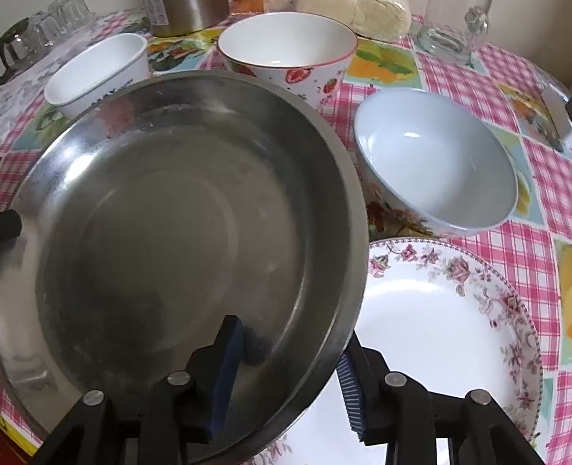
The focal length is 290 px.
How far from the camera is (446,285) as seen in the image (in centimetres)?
15.9

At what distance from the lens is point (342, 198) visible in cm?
12.1

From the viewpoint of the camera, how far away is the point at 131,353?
0.128 m

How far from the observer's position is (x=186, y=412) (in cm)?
6.4

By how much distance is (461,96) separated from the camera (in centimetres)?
26.0

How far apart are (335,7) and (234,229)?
310mm

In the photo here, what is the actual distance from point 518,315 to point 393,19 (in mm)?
340

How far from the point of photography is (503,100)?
0.267m

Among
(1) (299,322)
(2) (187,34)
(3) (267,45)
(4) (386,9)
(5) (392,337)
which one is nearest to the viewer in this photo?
(1) (299,322)

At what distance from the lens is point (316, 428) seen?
0.425 feet

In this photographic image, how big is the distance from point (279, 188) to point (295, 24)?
18.9 centimetres

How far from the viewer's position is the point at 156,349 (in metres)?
0.129

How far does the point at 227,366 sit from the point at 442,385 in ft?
0.430

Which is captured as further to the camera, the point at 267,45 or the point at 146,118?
the point at 267,45

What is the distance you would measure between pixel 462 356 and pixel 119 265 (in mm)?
212

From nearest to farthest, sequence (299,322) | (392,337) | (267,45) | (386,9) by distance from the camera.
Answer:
(299,322) < (392,337) < (267,45) < (386,9)

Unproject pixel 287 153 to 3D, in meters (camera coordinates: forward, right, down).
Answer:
(0.156, 0.001, -0.043)

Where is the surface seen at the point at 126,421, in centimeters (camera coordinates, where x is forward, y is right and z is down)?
(5.8, -4.4, 5.1)

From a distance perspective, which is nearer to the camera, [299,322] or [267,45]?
[299,322]

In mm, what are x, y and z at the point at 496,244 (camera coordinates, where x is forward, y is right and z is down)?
(184, 163, 7)

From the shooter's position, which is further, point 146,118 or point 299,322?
point 146,118

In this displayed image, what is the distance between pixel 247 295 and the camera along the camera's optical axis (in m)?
0.137
